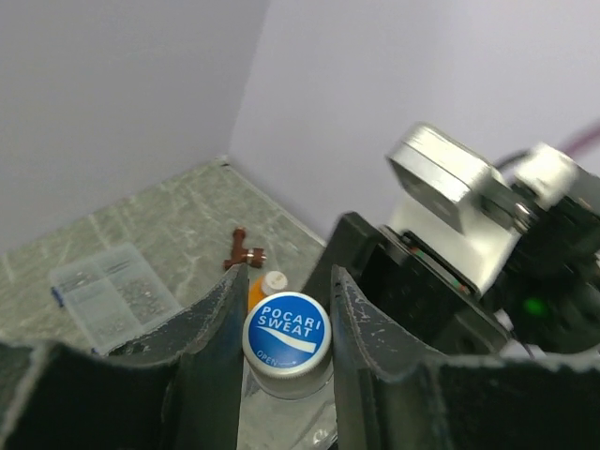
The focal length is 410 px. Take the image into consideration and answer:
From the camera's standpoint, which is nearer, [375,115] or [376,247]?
[376,247]

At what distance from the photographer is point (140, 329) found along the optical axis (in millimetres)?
612

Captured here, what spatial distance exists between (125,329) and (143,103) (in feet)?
1.233

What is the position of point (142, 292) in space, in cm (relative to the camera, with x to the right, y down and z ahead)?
(-25.4, 11.0, 65.9)

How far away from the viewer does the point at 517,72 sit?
2.020 ft

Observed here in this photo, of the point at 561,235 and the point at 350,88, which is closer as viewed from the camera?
the point at 561,235

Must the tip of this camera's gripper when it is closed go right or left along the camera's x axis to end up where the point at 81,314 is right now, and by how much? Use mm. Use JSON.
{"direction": "left", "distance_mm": 317}

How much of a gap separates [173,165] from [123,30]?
34.0 cm

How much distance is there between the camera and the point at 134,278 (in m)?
0.669

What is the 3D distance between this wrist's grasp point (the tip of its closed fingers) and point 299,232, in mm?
773

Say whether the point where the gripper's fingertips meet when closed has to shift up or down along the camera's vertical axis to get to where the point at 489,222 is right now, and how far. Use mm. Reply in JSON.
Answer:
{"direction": "up", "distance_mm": 19}

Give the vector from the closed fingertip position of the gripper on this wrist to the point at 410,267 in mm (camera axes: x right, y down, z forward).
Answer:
(58, 3, 52)

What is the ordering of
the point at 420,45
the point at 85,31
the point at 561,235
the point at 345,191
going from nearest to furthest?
the point at 561,235 < the point at 85,31 < the point at 420,45 < the point at 345,191

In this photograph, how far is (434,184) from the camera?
16.6cm

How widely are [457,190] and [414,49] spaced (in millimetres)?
609

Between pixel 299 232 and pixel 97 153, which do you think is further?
pixel 299 232

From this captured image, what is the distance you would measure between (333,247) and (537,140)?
57.7 centimetres

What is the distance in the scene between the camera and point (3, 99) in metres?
0.511

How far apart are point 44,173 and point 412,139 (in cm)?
63.4

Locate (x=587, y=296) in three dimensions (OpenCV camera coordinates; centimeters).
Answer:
(18.6, 4.6, 25.5)

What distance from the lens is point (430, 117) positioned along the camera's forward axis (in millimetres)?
717

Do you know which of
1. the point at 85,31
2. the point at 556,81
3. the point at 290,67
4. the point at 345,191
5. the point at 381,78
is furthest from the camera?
the point at 345,191

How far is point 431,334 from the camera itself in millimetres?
197

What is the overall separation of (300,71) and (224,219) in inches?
13.53

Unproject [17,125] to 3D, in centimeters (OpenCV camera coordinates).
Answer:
(-37.7, -13.3, 54.6)

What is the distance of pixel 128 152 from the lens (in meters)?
0.747

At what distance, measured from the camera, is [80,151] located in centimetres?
65.5
